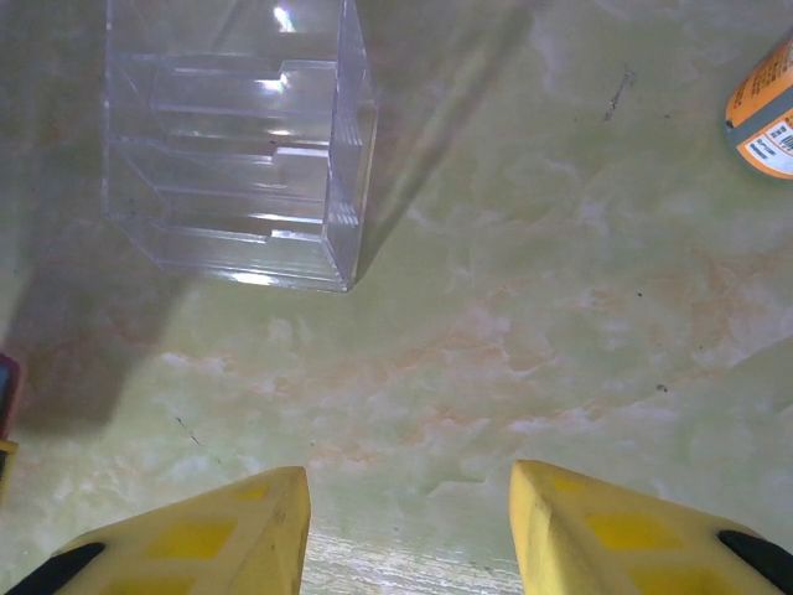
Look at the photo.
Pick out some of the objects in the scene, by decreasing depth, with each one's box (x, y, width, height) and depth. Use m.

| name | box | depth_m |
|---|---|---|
| clear acrylic organizer | [103, 0, 274, 291] | 0.249 |
| orange bottle | [726, 27, 67, 153] | 0.188 |

